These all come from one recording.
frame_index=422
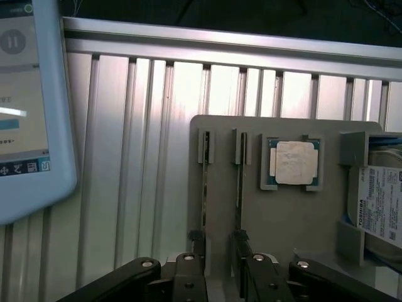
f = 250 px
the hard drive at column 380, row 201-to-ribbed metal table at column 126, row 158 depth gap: 54 millimeters
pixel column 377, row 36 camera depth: 1107 millimeters
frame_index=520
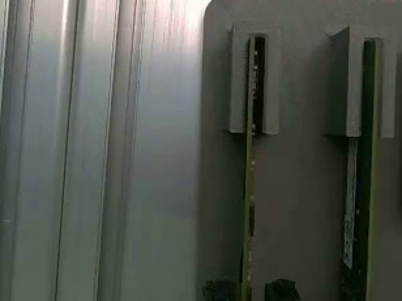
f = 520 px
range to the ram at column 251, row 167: 171 millimeters
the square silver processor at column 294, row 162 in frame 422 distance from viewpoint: 248 millimeters
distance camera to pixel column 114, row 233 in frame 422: 263 millimeters
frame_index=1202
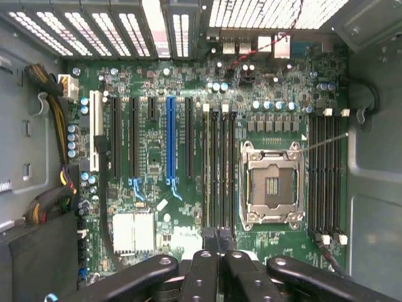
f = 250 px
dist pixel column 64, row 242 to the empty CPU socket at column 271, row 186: 223 millimeters
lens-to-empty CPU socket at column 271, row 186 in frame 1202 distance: 286 millimeters
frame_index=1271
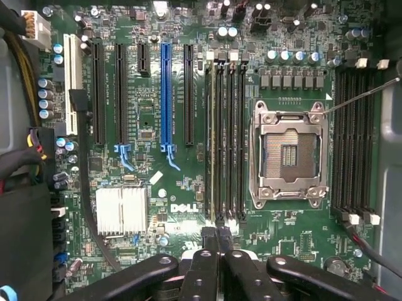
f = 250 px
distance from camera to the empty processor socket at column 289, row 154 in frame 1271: 235 millimeters
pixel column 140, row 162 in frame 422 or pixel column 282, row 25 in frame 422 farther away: pixel column 282, row 25 in frame 422
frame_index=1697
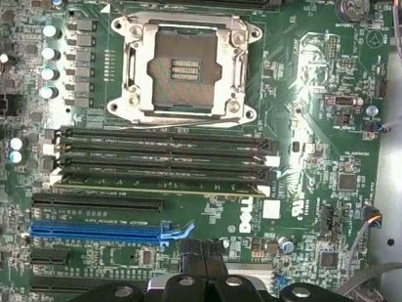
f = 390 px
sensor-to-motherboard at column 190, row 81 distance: 262 millimeters
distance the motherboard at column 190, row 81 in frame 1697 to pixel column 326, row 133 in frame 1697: 104 millimeters
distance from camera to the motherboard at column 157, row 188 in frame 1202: 282 millimeters
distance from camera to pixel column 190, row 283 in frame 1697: 109 millimeters
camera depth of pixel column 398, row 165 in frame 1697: 305 millimeters
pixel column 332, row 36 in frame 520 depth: 179 millimeters
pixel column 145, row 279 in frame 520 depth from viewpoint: 190 millimeters
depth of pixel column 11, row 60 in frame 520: 187 millimeters
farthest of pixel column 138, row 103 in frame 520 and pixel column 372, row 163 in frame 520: pixel column 138, row 103 in frame 520
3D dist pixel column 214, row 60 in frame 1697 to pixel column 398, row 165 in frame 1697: 167 millimeters
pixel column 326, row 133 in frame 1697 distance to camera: 278 millimeters
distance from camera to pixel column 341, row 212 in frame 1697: 288 millimeters
